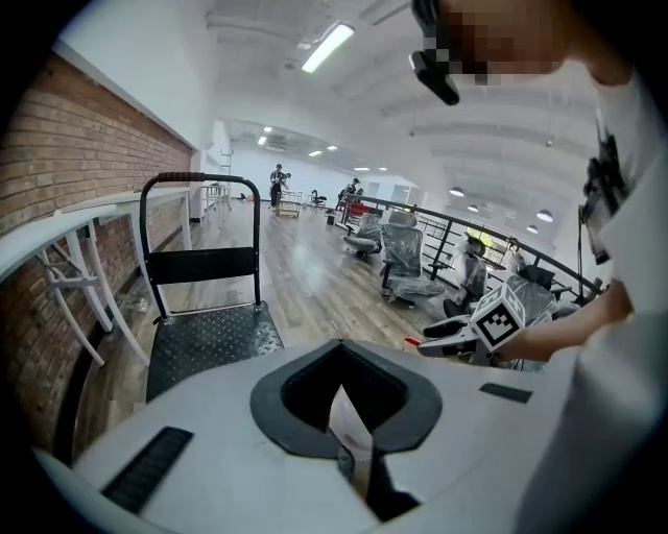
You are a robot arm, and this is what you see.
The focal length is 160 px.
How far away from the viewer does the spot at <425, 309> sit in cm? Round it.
About 147cm
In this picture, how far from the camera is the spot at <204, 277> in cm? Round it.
About 56cm
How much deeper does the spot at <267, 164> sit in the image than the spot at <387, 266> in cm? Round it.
About 279cm
